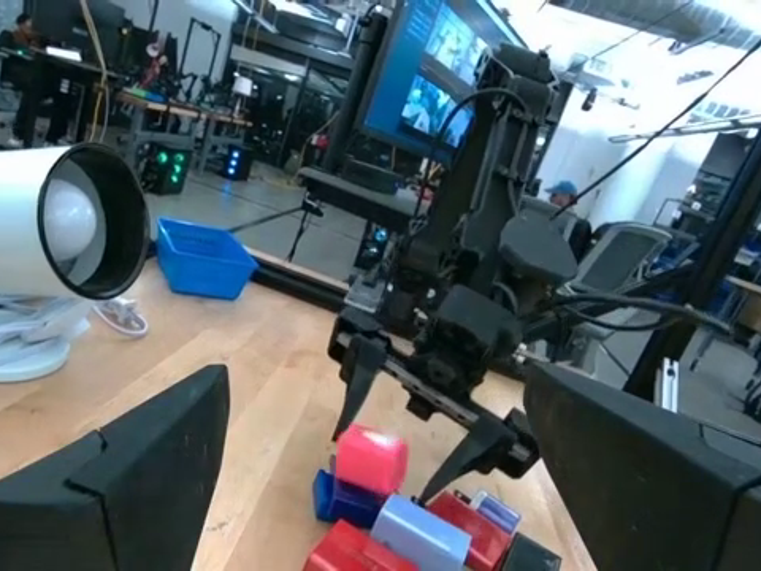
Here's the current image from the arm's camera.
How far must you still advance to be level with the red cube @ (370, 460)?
Approximately 0.176 m.
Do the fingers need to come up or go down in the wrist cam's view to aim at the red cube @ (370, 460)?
Should be down.
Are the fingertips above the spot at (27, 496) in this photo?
Yes.
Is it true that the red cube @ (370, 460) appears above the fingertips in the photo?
No.
